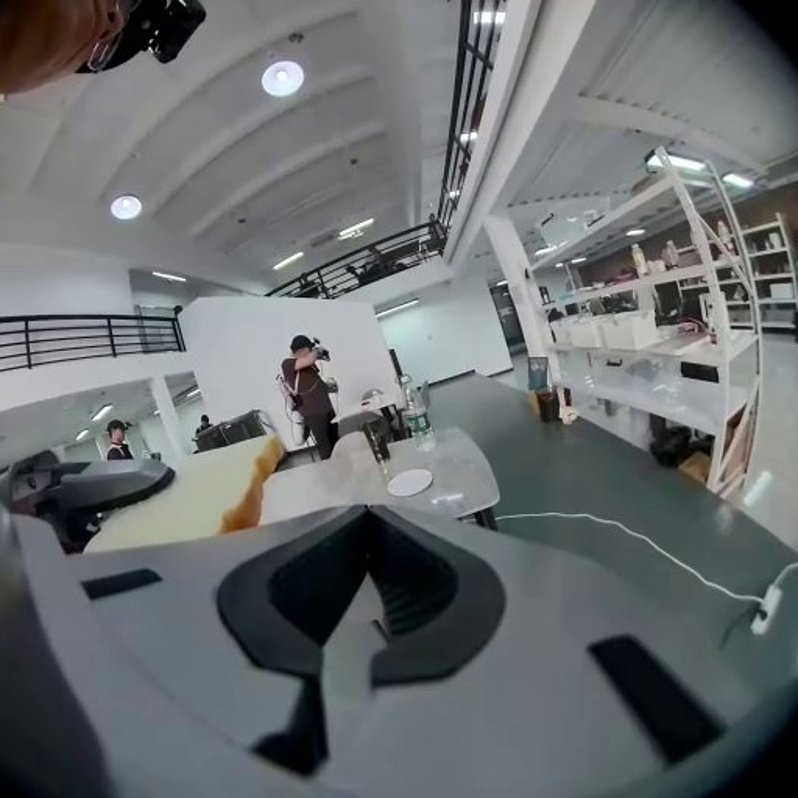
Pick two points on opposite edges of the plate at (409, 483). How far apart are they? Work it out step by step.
Physical size ≈ 15.2 cm
Edges: (388, 490), (432, 475)
Apparent size = √((432 - 388)² + (490 - 475)²) = 46 px
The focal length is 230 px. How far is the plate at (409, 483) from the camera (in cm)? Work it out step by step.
Depth = focal length · physical size / apparent size = 230 · 15.2 / 46 = 76.0 cm
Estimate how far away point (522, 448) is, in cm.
188.7
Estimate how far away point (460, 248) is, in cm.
339.0
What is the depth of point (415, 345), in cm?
538.3
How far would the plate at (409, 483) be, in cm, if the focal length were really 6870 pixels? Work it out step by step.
Depth = focal length · physical size / apparent size = 6870 · 15.2 / 46 = 2270.1 cm
